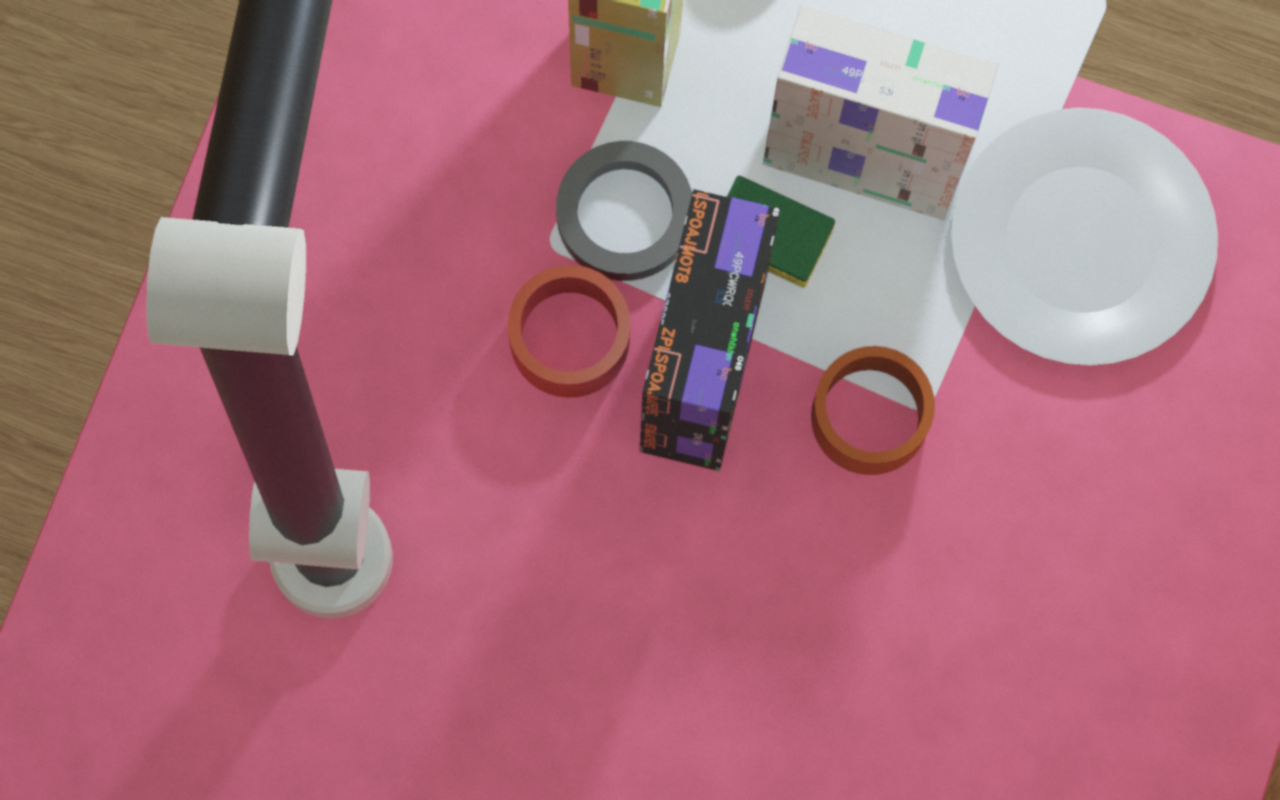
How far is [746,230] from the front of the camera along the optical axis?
2.201 m

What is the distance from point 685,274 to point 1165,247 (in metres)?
0.446

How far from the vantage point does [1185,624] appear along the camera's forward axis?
2.355 metres

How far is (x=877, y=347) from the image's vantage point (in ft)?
7.713

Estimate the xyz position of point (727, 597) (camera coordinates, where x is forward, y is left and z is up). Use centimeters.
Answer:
(235.6, -6.8, -15.4)

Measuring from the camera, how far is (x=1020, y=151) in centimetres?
242.4

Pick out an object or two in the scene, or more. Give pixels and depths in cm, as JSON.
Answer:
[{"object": "plate", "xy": [1084, 236], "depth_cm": 241.8}]

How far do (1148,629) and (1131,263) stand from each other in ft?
0.963

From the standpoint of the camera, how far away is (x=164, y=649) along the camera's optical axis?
7.684 ft

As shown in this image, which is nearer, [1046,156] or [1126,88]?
[1046,156]

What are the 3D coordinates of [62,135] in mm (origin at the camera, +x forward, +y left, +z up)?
(3296, 629, 288)

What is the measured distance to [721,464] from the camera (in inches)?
92.71

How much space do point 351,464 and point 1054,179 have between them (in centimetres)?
60.6

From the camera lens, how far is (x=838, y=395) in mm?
2392

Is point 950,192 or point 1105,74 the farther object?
point 1105,74

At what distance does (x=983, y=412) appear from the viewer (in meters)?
2.391

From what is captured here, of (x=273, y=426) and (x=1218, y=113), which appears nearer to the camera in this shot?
(x=273, y=426)

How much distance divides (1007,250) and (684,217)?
260 millimetres
